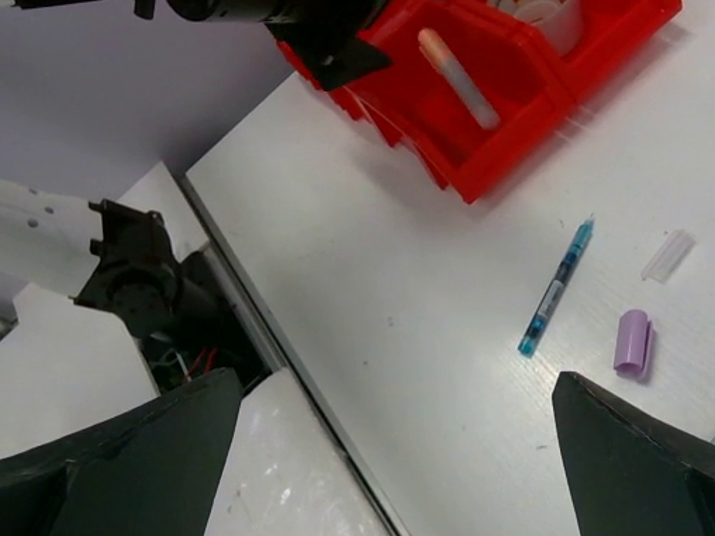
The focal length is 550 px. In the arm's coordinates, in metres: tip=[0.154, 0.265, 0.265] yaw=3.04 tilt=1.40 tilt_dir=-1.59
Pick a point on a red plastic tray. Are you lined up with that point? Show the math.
Red plastic tray: at (535, 85)
Where the gripper would land, going straight down: (573, 519)
Error right in the picture ≈ 0.024 m (measured parallel to the ground, though from here the point appears left of the landing spot)
Error up in the picture ≈ 0.331 m
Picture right, in the arm's axes = (cos(yaw), sin(yaw)) = (cos(3.04), sin(3.04)) = (-0.995, 0.101)
Picture up, in the arm's axes = (-sin(yaw), cos(yaw)) = (-0.101, -0.995)
Move = error right × picture right + error up × picture up = 0.024 × (-0.995, 0.101) + 0.331 × (-0.101, -0.995) = (-0.057, -0.327) m
Goal = tip + move = (0.154, 0.265) + (-0.057, -0.327) = (0.097, -0.062) m
Distance to move = √((-0.057)² + (-0.327)²) = 0.332 m
Lined up (within 0.02 m)? 0.332 ≥ 0.02, so no
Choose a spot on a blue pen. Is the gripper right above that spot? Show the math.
Blue pen: at (551, 298)
Where the gripper would land, going straight down: (573, 519)
Error right in the picture ≈ 0.006 m (measured parallel to the ground, though from here the point appears left of the landing spot)
Error up in the picture ≈ 0.152 m
Picture right, in the arm's axes = (cos(yaw), sin(yaw)) = (cos(3.04), sin(3.04)) = (-0.995, 0.101)
Picture up, in the arm's axes = (-sin(yaw), cos(yaw)) = (-0.101, -0.995)
Move = error right × picture right + error up × picture up = 0.006 × (-0.995, 0.101) + 0.152 × (-0.101, -0.995) = (-0.021, -0.151) m
Goal = tip + move = (0.154, 0.265) + (-0.021, -0.151) = (0.133, 0.114) m
Distance to move = √((-0.021)² + (-0.151)²) = 0.152 m
Lined up (within 0.02 m)? 0.152 ≥ 0.02, so no
